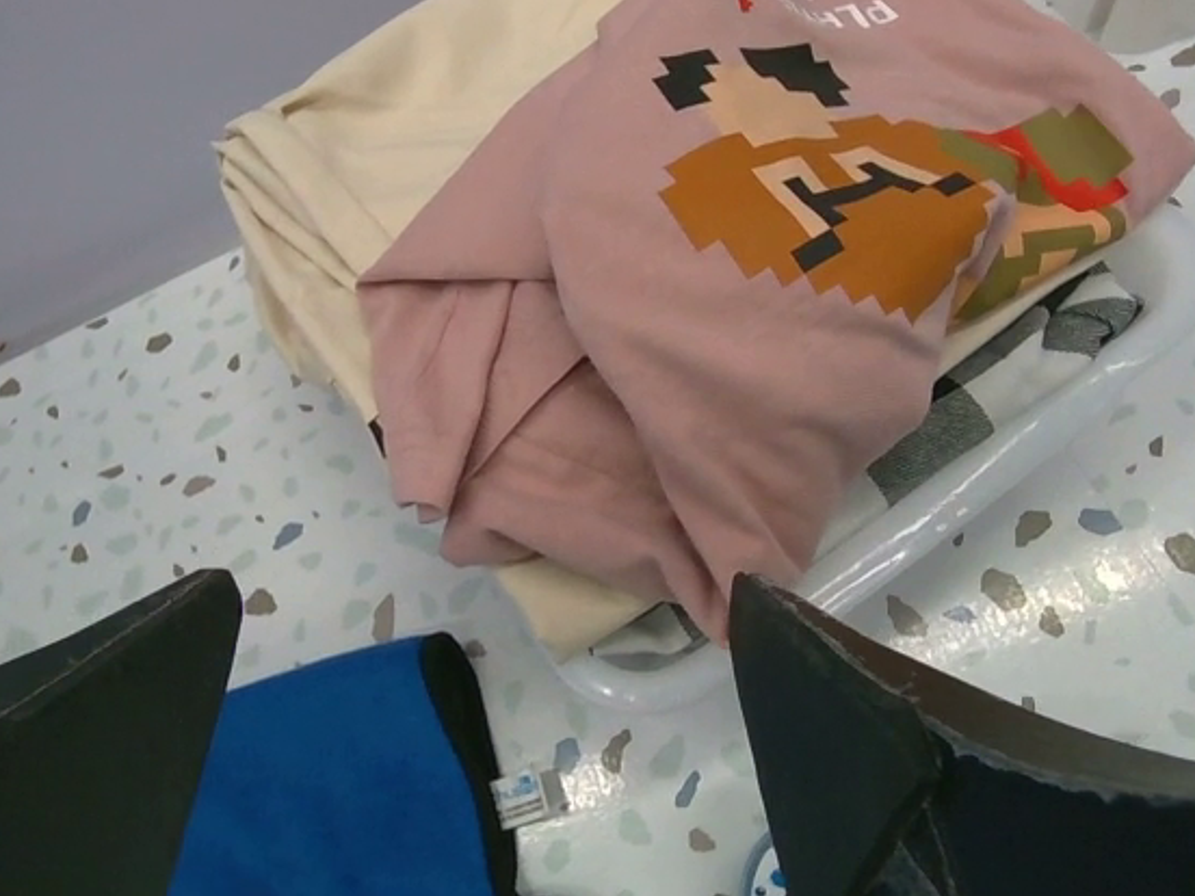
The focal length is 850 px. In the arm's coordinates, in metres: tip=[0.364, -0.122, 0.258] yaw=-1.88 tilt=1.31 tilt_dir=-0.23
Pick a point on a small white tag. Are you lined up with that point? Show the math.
Small white tag: pixel (529, 797)
Going straight down, the gripper lands at: (629, 716)
Error right in the image ≈ -0.062 m
Error up in the image ≈ -0.018 m
Image right, in the arm's axes = (cos(yaw), sin(yaw)) = (cos(-1.88), sin(-1.88)) = (-0.304, -0.953)
Image up, in the arm's axes = (-sin(yaw), cos(yaw)) = (0.953, -0.304)
Move = error right × image right + error up × image up = -0.062 × (-0.304, -0.953) + (-0.018) × (0.953, -0.304) = (0.002, 0.065) m
New position = tip + move = (0.364, -0.122) + (0.002, 0.065) = (0.366, -0.057) m
Distance to move = √(0.002² + 0.065²) = 0.065 m
Lined up (within 0.02 m)? 0.065 ≥ 0.02, so no
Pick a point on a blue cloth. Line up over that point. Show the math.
Blue cloth: pixel (332, 847)
Going straight down, the gripper lands at: (629, 716)
Error right in the image ≈ -0.154 m
Error up in the image ≈ -0.037 m
Image right, in the arm's axes = (cos(yaw), sin(yaw)) = (cos(-1.88), sin(-1.88)) = (-0.304, -0.953)
Image up, in the arm's axes = (-sin(yaw), cos(yaw)) = (0.953, -0.304)
Move = error right × image right + error up × image up = -0.154 × (-0.304, -0.953) + (-0.037) × (0.953, -0.304) = (0.012, 0.158) m
New position = tip + move = (0.364, -0.122) + (0.012, 0.158) = (0.376, 0.036) m
Distance to move = √(0.012² + 0.158²) = 0.158 m
Lined up before moving (within 0.02 m)? 0.158 ≥ 0.02, so no
